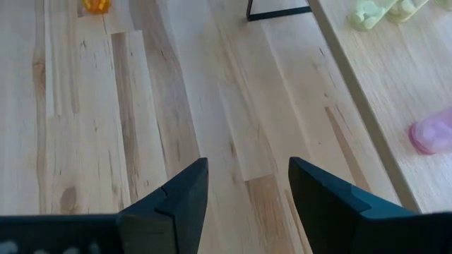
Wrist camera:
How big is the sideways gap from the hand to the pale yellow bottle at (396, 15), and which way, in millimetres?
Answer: 121 mm right
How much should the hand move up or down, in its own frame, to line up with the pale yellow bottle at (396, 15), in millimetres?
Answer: 77 mm up
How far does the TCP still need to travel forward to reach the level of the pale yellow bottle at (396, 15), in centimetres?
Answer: 10.5 cm
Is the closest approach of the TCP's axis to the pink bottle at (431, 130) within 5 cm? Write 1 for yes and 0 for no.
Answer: 0
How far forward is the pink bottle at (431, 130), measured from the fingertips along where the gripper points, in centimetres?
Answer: 3.5 cm
